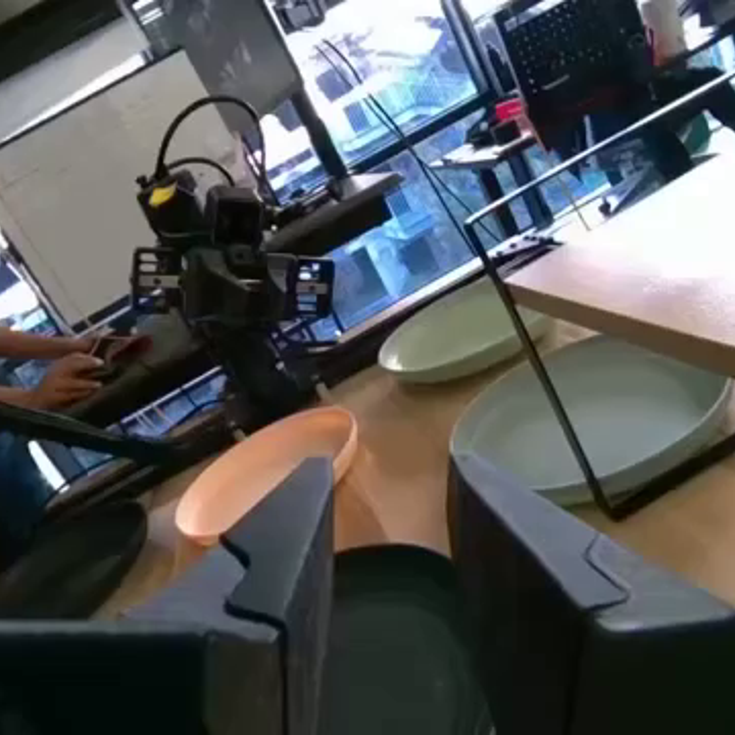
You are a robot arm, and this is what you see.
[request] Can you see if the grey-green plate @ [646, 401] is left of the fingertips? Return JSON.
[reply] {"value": false}
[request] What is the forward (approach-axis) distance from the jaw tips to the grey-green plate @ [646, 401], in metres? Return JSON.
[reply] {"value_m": 0.311}
